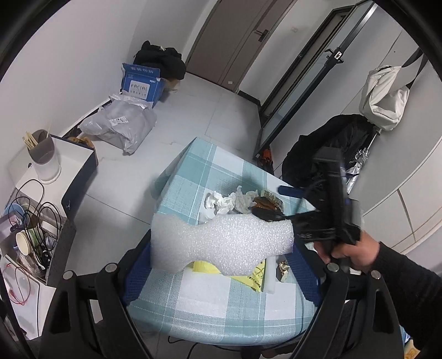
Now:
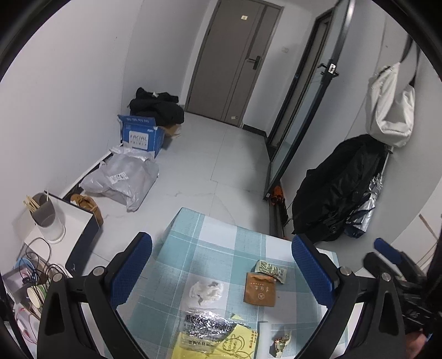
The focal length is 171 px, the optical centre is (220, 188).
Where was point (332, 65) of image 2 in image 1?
[339, 53]
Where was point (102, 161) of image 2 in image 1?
[101, 106]
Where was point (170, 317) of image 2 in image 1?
hidden
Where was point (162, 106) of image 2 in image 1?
[168, 59]
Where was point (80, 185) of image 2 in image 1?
[79, 127]
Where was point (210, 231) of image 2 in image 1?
[222, 158]
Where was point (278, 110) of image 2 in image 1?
[275, 82]
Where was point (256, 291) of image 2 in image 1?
hidden
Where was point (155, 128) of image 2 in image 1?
[158, 80]
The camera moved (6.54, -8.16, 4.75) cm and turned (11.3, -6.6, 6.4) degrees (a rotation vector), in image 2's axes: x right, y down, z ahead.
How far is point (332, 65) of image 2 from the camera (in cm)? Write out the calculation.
Match in image 1: (339, 53)
Lens distortion: too large to triangulate
Depth ~ 55.8 cm
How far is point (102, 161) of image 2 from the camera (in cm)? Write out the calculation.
Match in image 1: (101, 106)
Lens distortion: too large to triangulate
Depth ~ 88.1 cm
